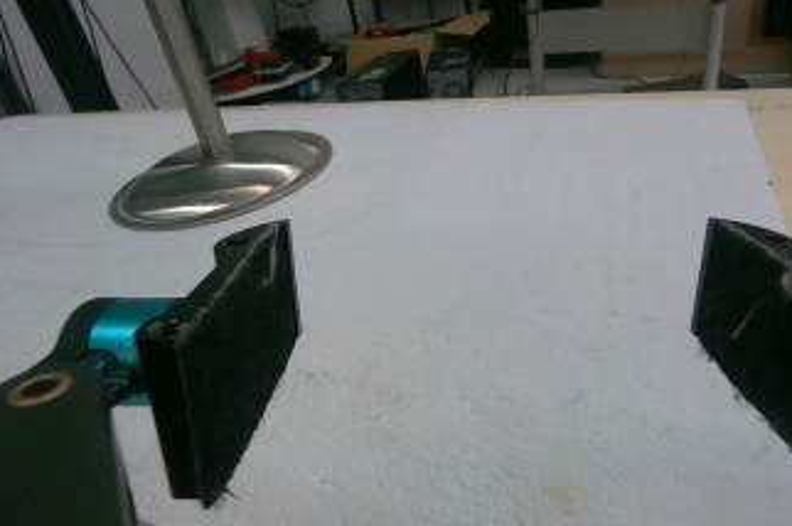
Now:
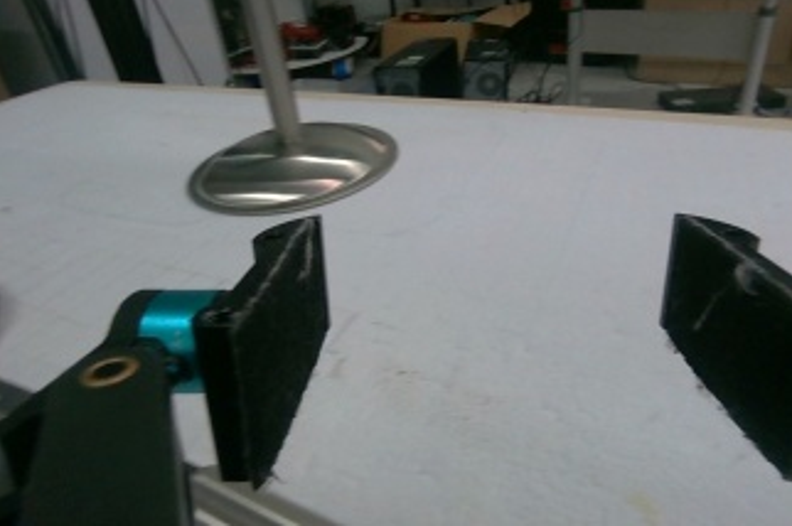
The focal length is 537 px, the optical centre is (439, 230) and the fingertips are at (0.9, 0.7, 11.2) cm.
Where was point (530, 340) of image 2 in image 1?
[451, 329]
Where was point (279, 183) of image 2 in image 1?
[203, 193]
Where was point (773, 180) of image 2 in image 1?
[710, 147]
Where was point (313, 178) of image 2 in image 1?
[240, 185]
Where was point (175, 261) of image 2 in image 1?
[87, 283]
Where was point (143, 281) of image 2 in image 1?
[48, 306]
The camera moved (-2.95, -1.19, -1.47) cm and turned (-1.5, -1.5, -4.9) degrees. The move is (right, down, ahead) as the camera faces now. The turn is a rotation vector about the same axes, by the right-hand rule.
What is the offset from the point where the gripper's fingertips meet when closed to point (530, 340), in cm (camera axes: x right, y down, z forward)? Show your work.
Same point in image 1: (451, 329)
Lens distortion: small
Corrected for the turn = (451, 329) rotated by (1.5, 1.5, 4.9) degrees = (457, 316)
Parallax in x = 457 - 530 = -73 px
Pixels from centre = 457 - 439 = 18 px
Depth = (focal length * move right - pixels from centre * move ahead) / parallax = (537 * (-2.95) - 18 * (-1.47)) / (-73) = (-1584.15 - (-26.46)) / (-73) = -1557.69 / (-73) = 21.3 cm
Right of the camera = (x - centre x) * depth / focal length = (530 - 439) * 21.3 / 537 = 3.6 cm
Down from the camera = (y - centre y) * depth / focal length = (340 - 230) * 21.3 / 537 = 4.4 cm
Offset = (right, down, depth) - fingertips = (3.6, 4.4, 21.3) - (0.9, 0.7, 11.2) = (2.7, 3.7, 10.1) cm
Would closing now pinch that exact spot? no
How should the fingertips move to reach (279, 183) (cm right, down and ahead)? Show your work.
Same point in image 1: (203, 193)
Lens distortion: small
Corrected for the turn = (203, 193) rotated by (1.5, 1.5, 4.9) degrees = (224, 160)
Parallax in x = 224 - 279 = -55 px
Pixels from centre = 224 - 439 = -215 px
Depth = (focal length * move right - pixels from centre * move ahead) / parallax = (537 * (-2.95) - (-215) * (-1.47)) / (-55) = (-1584.15 - 316.05) / (-55) = -1900.2 / (-55) = 34.5 cm
Right of the camera = (x - centre x) * depth / focal length = (279 - 439) * 34.5 / 537 = -10.3 cm
Down from the camera = (y - centre y) * depth / focal length = (183 - 230) * 34.5 / 537 = -3.0 cm
Offset = (right, down, depth) - fingertips = (-10.3, -3.0, 34.5) - (0.9, 0.7, 11.2) = (-11.2, -3.7, 23.3) cm
Would closing now pinch that exact spot? no
